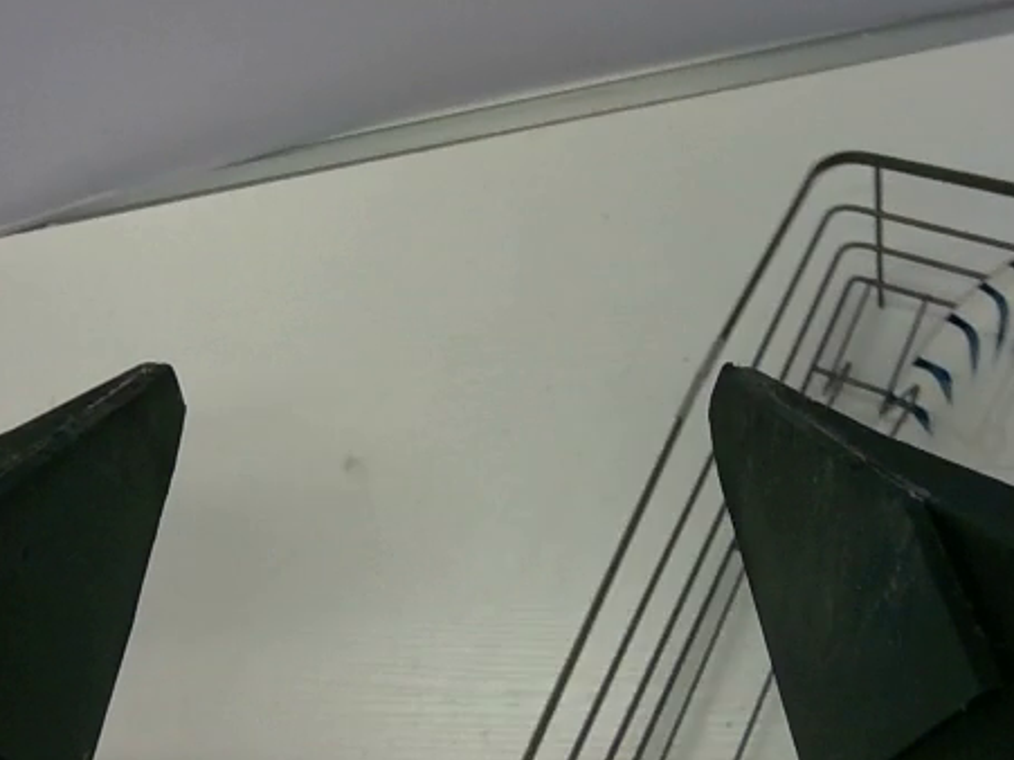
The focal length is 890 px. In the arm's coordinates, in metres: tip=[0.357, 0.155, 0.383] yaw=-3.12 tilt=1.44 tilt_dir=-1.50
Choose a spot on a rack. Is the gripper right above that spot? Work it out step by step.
Rack: at (691, 405)
Spot straight below the gripper: (725, 680)
Error right in the image ≈ 0.005 m (measured in the arm's xy plane; from this camera angle, the point appears left of the landing spot)
Error up in the image ≈ 0.148 m
Image right, in the arm's axes = (cos(yaw), sin(yaw)) = (cos(-3.12), sin(-3.12)) = (-1.000, -0.022)
Image up, in the arm's axes = (-sin(yaw), cos(yaw)) = (0.022, -1.000)
Move = error right * image right + error up * image up = 0.005 * (-1.000, -0.022) + 0.148 * (0.022, -1.000) = (-0.002, -0.148) m
Goal = tip + move = (0.357, 0.155) + (-0.002, -0.148) = (0.355, 0.007) m
Length of the move = sqrt((-0.002)^2 + (-0.148)^2) = 0.148 m
Lined up (within 0.02 m)? 0.148 >= 0.02, so no
